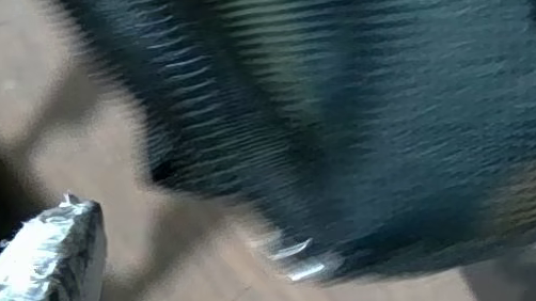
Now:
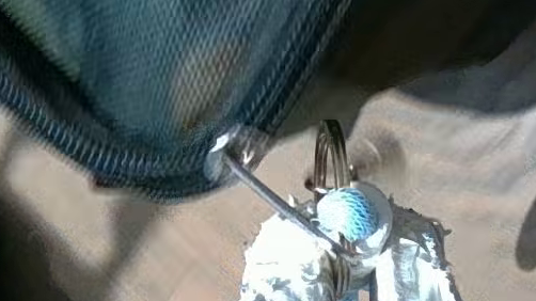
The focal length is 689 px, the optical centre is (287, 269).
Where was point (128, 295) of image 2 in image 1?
out of view
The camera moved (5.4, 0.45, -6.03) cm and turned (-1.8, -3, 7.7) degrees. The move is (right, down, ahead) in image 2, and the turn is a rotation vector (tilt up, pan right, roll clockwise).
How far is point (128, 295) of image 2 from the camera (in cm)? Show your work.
In image 1: out of view, so can't triangulate
Depth by eye: about 44.9 cm
